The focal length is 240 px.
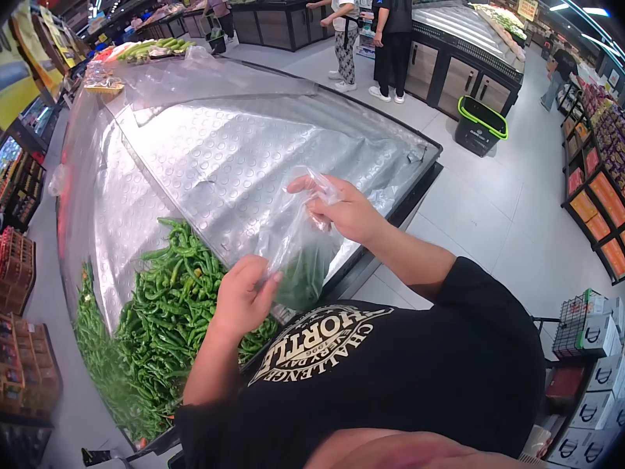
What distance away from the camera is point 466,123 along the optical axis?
5.314 ft

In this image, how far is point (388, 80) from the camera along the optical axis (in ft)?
6.43

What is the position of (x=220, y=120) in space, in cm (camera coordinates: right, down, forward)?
(-25.9, -32.4, 59.3)

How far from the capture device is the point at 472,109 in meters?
1.65

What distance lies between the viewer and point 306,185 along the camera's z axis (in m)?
0.32

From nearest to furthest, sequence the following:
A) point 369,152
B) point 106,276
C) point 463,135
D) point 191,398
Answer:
point 191,398, point 106,276, point 369,152, point 463,135

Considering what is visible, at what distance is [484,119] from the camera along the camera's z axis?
1.59 metres

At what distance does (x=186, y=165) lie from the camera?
1.851 feet

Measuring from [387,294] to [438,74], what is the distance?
2.09 meters

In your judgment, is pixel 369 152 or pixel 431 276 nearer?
pixel 431 276

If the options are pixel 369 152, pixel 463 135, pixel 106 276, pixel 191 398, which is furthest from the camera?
pixel 463 135

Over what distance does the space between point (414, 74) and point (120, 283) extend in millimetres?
2749

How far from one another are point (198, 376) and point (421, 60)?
8.752 ft

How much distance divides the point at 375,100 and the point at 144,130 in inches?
92.52

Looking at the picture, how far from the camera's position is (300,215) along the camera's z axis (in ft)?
1.11

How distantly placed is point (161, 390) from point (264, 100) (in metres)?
0.99

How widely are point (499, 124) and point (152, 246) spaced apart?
101.96 inches

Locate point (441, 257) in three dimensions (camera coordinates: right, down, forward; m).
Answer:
(0.216, 0.039, 0.362)

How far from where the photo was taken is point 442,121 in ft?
6.55

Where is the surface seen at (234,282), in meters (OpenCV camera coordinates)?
(-0.112, 0.068, 0.329)

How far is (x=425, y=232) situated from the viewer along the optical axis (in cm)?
163.2

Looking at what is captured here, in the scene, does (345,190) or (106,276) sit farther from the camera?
(106,276)
